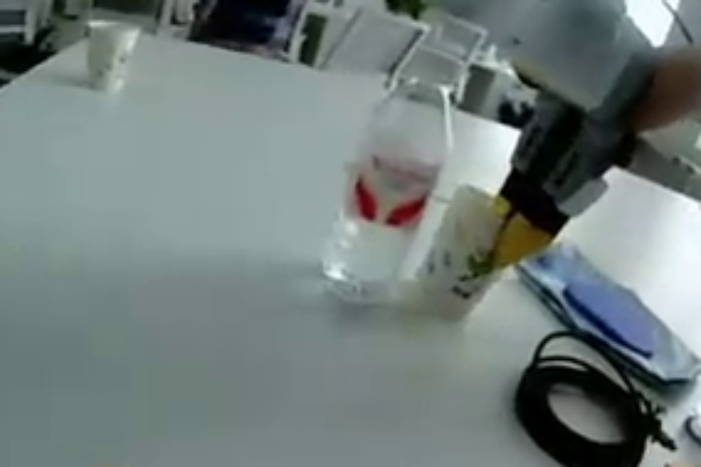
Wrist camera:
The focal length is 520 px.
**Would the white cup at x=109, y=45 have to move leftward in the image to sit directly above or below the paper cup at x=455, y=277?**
No.

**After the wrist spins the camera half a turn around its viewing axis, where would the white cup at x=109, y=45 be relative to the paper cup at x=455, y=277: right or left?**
Right.

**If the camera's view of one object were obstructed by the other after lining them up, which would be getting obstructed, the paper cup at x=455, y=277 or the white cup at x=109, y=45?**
The white cup.

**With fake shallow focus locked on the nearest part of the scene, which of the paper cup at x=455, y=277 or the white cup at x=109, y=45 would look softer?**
The white cup.

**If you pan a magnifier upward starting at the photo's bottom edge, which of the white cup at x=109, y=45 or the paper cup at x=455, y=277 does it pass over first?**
The paper cup.

